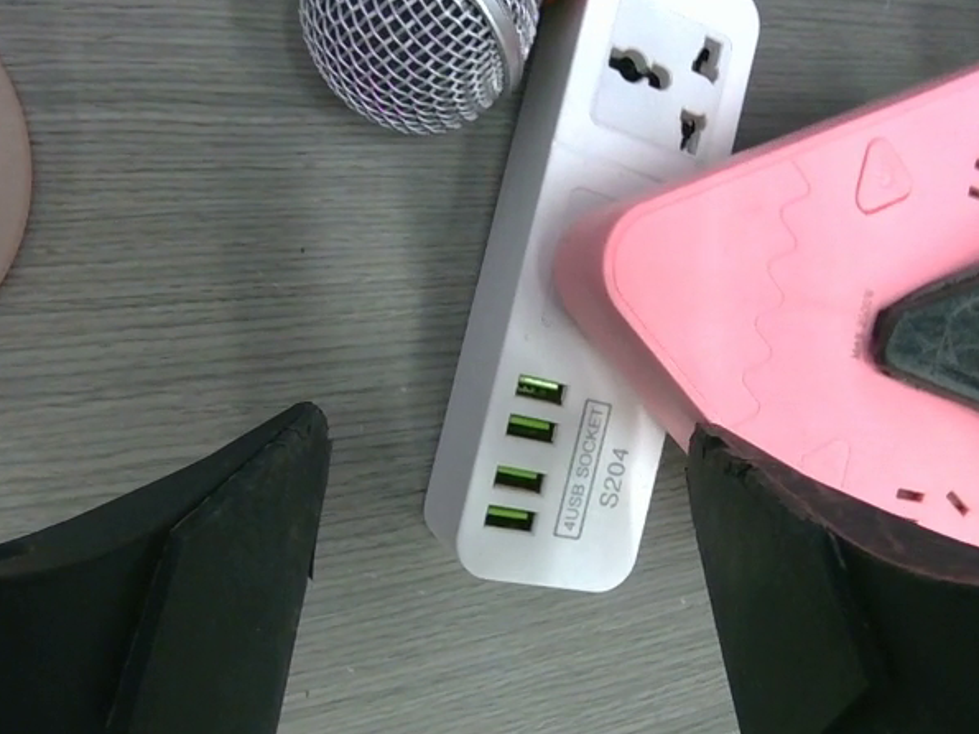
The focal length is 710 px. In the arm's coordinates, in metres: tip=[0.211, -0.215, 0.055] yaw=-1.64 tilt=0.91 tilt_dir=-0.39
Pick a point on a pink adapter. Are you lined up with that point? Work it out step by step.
Pink adapter: pixel (815, 283)
Spot straight below the gripper: (474, 424)
Error right in the image ≈ 0.062 m
Error up in the image ≈ 0.032 m
Image right, in the arm's axes = (cos(yaw), sin(yaw)) = (cos(-1.64), sin(-1.64)) = (-0.069, -0.998)
Image up, in the arm's axes = (-sin(yaw), cos(yaw)) = (0.998, -0.069)
Move = error right × image right + error up × image up = 0.062 × (-0.069, -0.998) + 0.032 × (0.998, -0.069) = (0.028, -0.064) m
Target = tip + move = (0.211, -0.215) + (0.028, -0.064) = (0.239, -0.279) m
Distance to move = √(0.028² + (-0.064)²) = 0.070 m
Lined up (within 0.02 m)? 0.070 ≥ 0.02, so no
